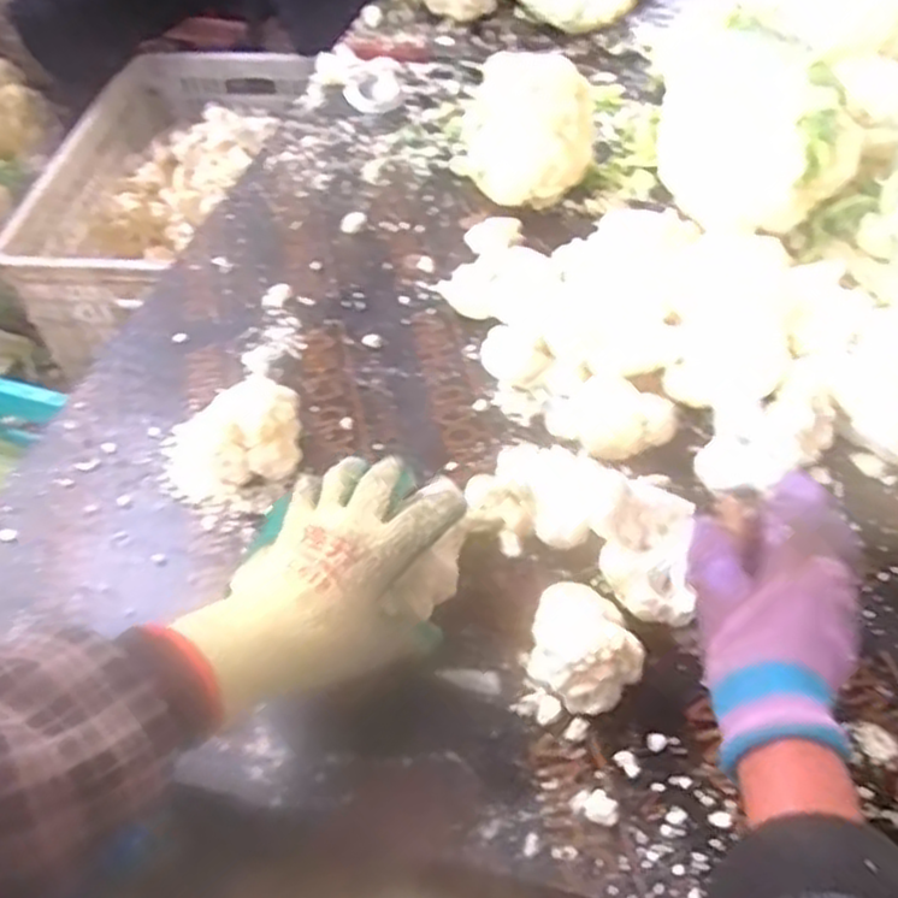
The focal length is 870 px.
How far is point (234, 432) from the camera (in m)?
0.61
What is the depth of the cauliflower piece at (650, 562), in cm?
55.3
